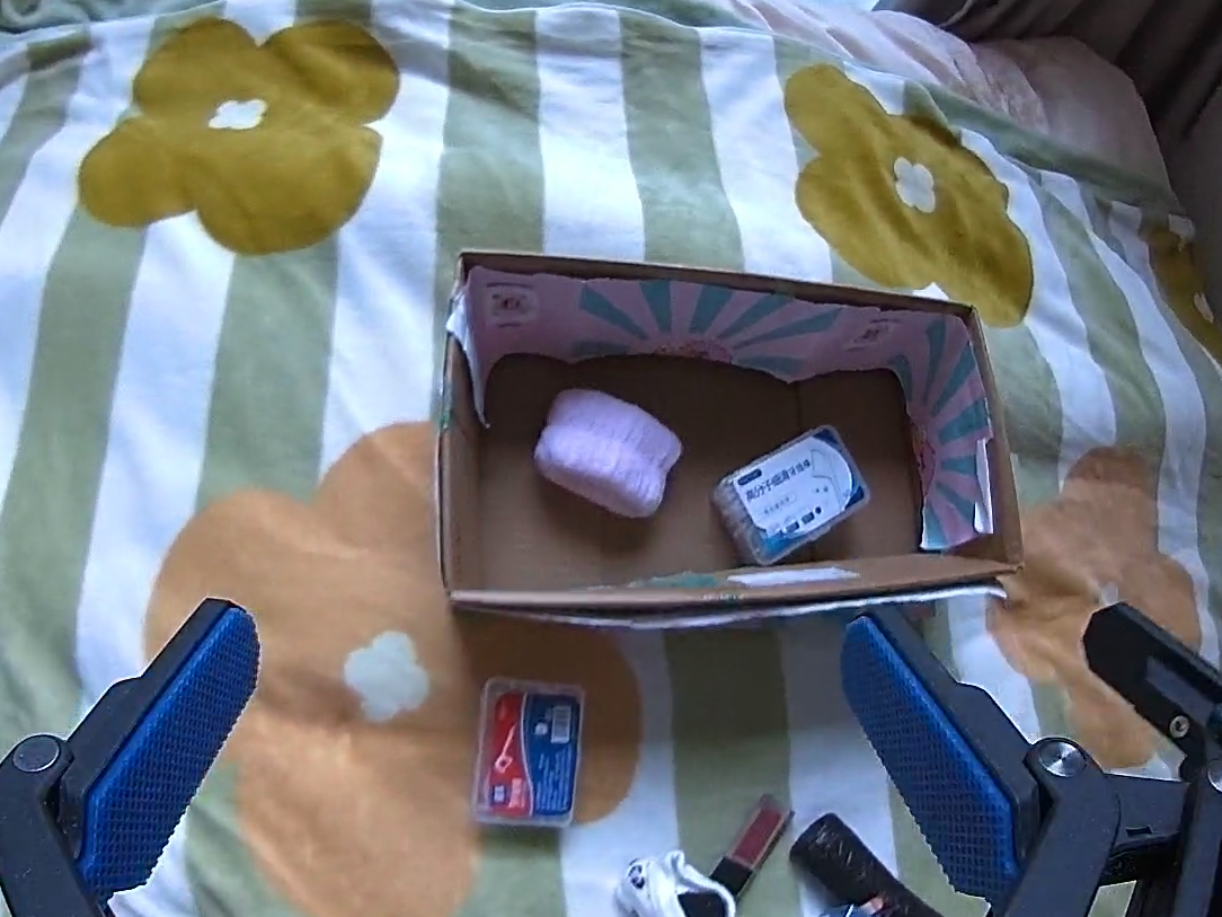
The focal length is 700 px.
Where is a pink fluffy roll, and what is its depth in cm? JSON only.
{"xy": [604, 447], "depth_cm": 37.9}
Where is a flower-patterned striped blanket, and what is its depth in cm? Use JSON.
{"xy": [65, 334], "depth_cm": 37.3}
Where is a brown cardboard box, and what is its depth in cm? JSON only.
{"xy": [735, 360], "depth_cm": 43.5}
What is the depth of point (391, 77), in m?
0.51
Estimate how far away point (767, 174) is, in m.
0.52
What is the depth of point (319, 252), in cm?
43.0
